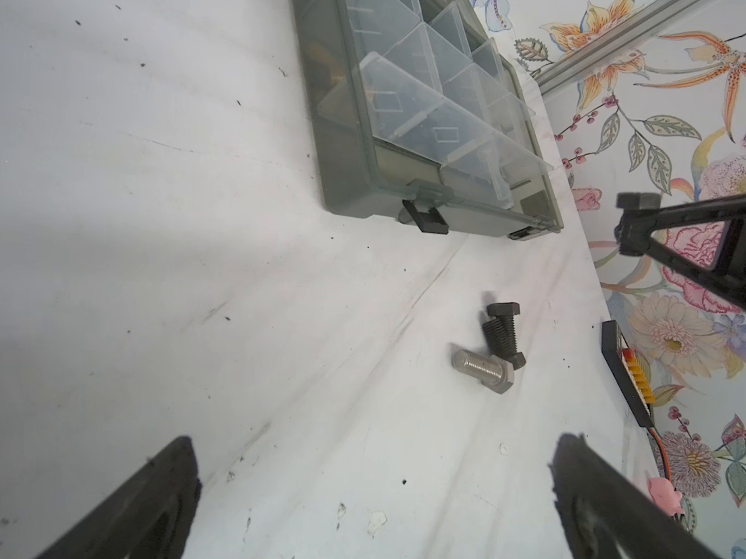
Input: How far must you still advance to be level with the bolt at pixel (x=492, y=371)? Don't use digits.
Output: One hundred forty-one millimetres
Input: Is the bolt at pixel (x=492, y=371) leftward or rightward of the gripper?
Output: Right
